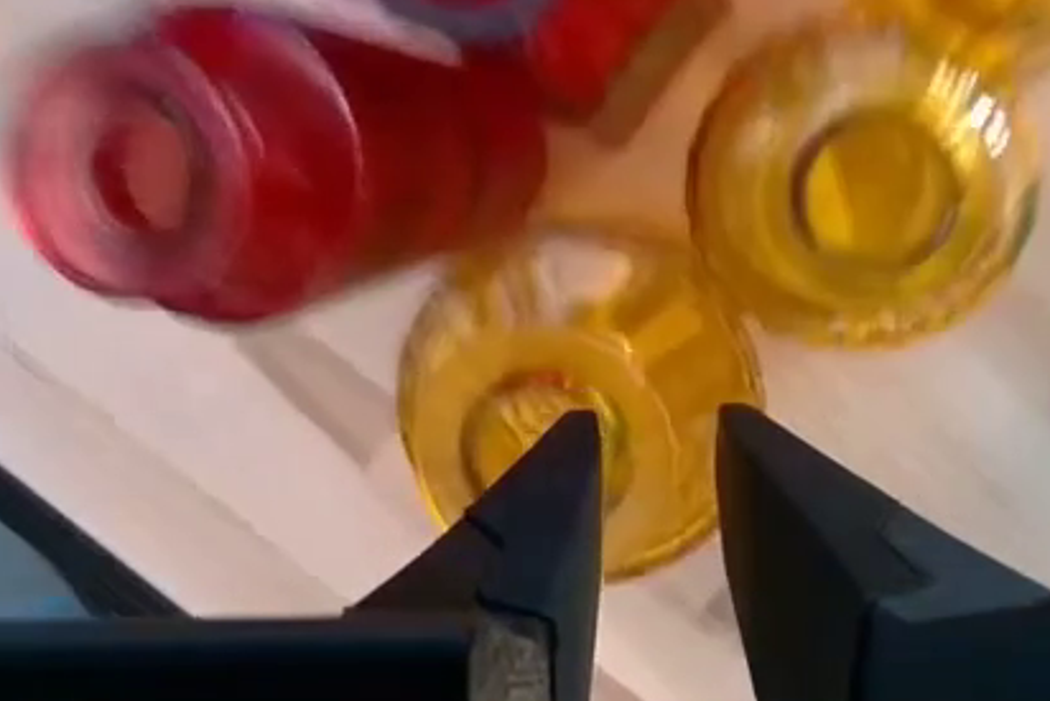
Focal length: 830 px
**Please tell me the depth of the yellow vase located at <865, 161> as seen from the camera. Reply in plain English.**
The camera is separated from the yellow vase located at <865, 161> by 124 mm.

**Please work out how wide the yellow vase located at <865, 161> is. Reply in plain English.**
To grasp the yellow vase located at <865, 161>, the gripper must open about 56 mm.

